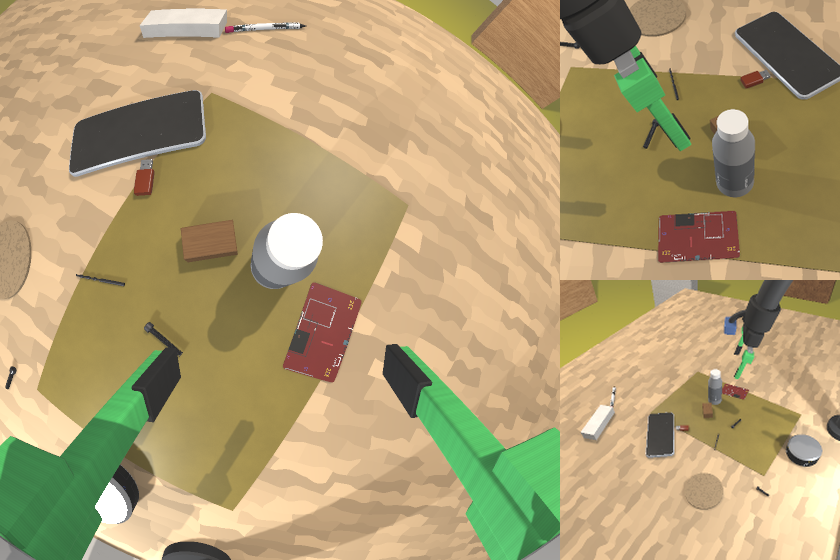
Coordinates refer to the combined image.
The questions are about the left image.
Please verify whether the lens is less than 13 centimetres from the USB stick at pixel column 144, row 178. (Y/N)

N.

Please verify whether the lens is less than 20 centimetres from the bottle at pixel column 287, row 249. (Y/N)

Y.

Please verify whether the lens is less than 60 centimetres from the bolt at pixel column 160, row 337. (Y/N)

Y.

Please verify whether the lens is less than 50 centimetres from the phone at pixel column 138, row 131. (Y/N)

Y.

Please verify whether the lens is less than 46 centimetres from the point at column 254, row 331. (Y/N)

Y.

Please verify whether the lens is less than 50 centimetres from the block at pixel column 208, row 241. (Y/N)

Y.

